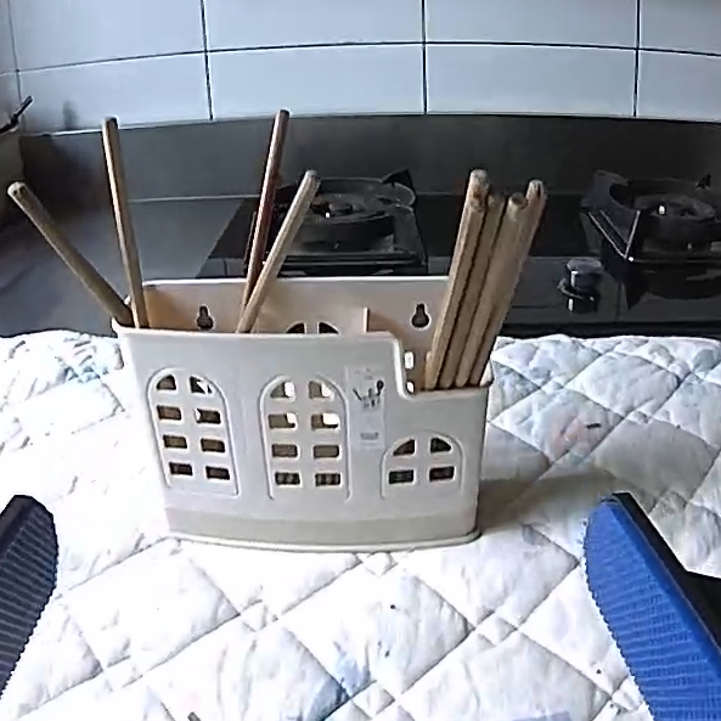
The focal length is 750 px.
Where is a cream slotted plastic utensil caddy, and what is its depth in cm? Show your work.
Pixel: (287, 434)
Opposite edges: (146, 417), (485, 412)
Apparent span = sqrt((485 - 146)**2 + (417 - 412)**2) = 339 px
Actual span ~ 18.2 cm
Depth = focal length * actual span / apparent span = 750 * 18.2 / 339 = 40.3 cm
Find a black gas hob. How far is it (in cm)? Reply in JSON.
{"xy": [624, 253], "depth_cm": 83.3}
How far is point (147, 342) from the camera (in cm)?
37.6
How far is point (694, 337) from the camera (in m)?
0.613
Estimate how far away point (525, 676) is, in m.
0.324
